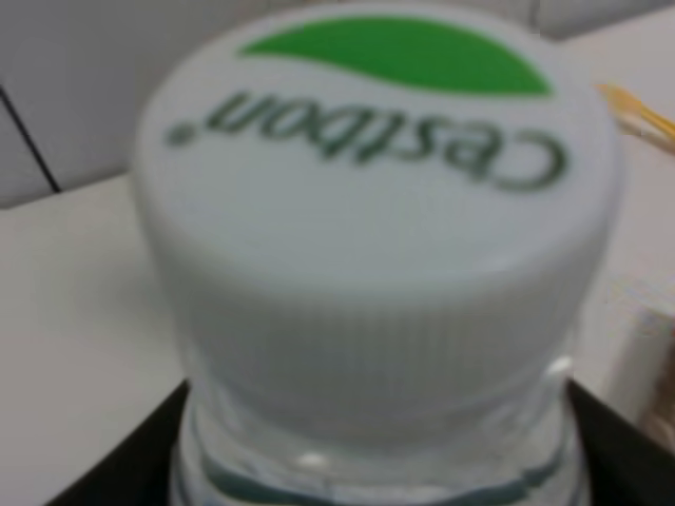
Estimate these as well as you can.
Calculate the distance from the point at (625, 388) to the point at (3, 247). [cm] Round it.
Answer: roughly 35 centimeters
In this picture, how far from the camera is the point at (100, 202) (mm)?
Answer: Looks like 407 millimeters.
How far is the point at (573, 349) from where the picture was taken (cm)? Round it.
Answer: The camera is 35 centimeters from the point at (573, 349).
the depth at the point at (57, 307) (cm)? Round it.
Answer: Depth: 35 centimeters.
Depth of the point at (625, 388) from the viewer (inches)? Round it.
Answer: Depth: 13 inches.
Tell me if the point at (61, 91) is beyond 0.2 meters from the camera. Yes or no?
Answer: yes
